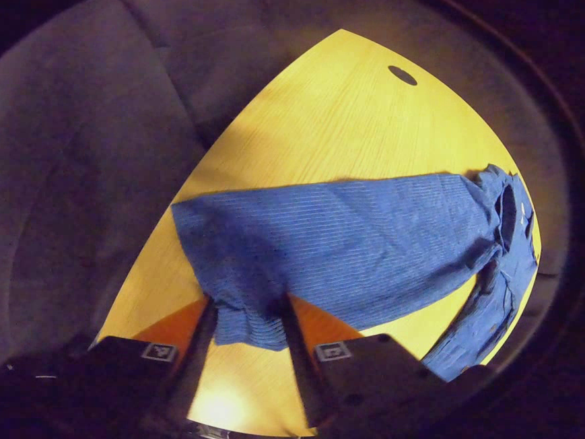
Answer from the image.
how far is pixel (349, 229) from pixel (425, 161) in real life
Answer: 15.4 centimeters
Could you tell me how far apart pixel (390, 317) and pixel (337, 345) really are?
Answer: 11.3 centimeters
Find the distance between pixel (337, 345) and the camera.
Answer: 7.9 centimeters
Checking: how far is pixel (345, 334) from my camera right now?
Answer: 9.4 centimeters
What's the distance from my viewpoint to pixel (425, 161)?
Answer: 22.4 centimeters
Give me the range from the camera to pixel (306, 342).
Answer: 8.6 centimeters
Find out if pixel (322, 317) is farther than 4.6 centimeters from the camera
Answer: yes
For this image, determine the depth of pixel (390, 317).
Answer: 16.1 centimeters
